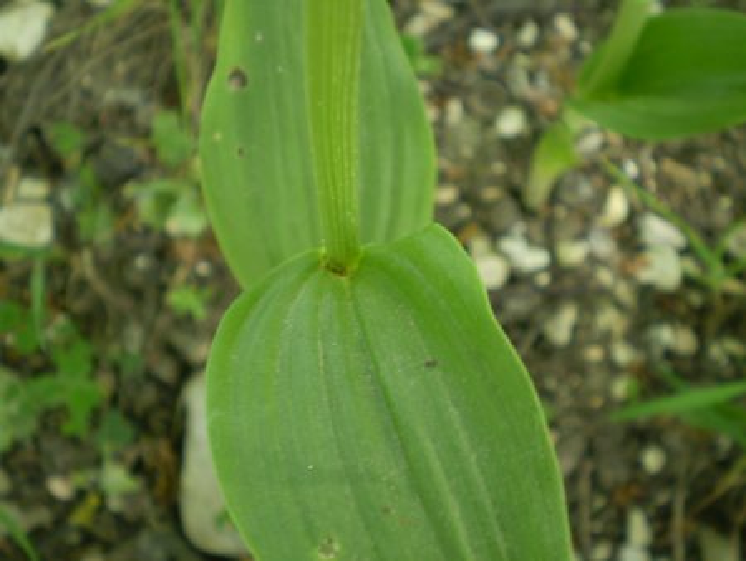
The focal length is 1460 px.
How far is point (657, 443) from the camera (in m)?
0.427
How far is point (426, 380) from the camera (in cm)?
30.7
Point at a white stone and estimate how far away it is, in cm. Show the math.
Location: (524, 254)
Opposite edges: (499, 241), (547, 266)
Span in the image = √((547 - 499)² + (266 - 241)²) = 54 px
Physical span ≈ 1.6 cm
Distance from the camera = focal length · physical span / span in the image = 1460 · 1.6 / 54 = 43.3 cm
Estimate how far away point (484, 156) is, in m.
0.439
